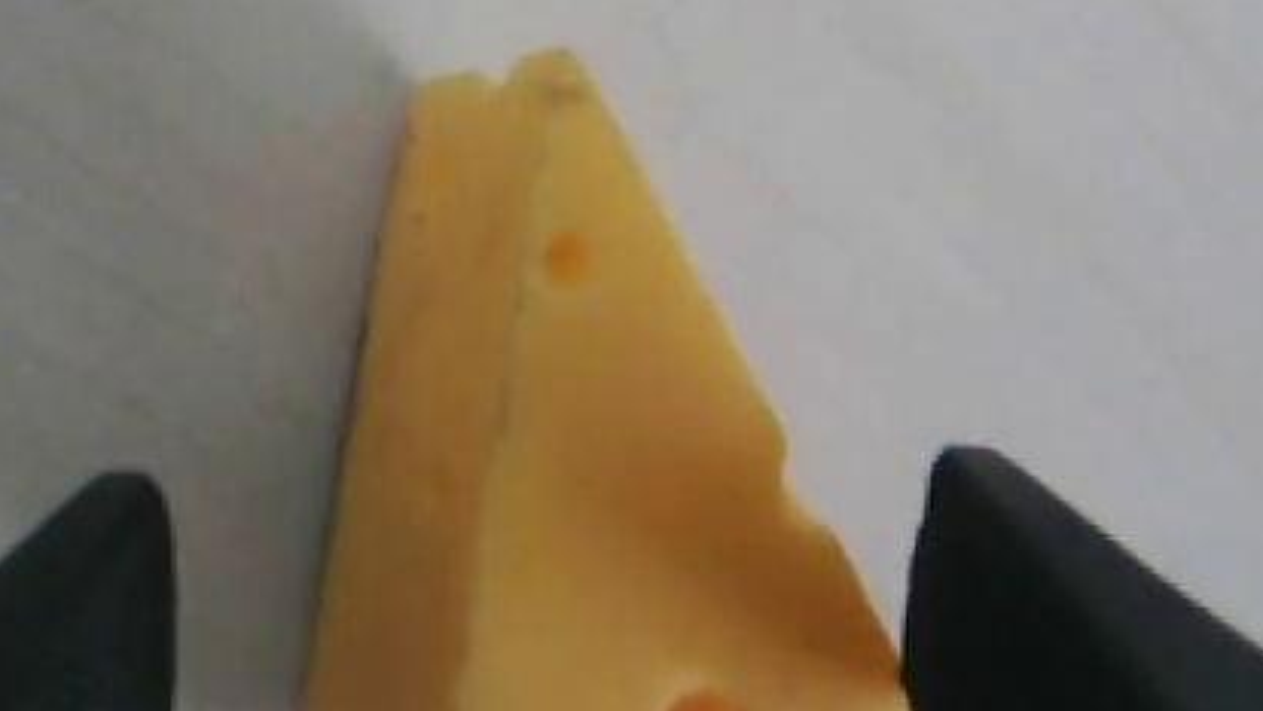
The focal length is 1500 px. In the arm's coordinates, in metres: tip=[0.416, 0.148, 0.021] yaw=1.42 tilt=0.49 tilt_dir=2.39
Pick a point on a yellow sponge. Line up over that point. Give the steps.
Yellow sponge: at (584, 511)
Spot straight below the gripper: (538, 569)
Offset right in the picture ≈ 0.000 m
Offset up in the picture ≈ 0.007 m
Picture right, in the arm's axes = (cos(yaw), sin(yaw)) = (cos(1.42), sin(1.42)) = (0.150, 0.989)
Picture up, in the arm's axes = (-sin(yaw), cos(yaw)) = (-0.989, 0.150)
Move = offset right × picture right + offset up × picture up = 0.000 × (0.150, 0.989) + 0.007 × (-0.989, 0.150) = (-0.007, 0.001) m
Target = tip + move = (0.416, 0.148) + (-0.007, 0.001) = (0.409, 0.149) m
Length of the move = √((-0.007)² + 0.001²) = 0.007 m
Lined up before moving (within 0.02 m)? 0.007 < 0.02, so yes
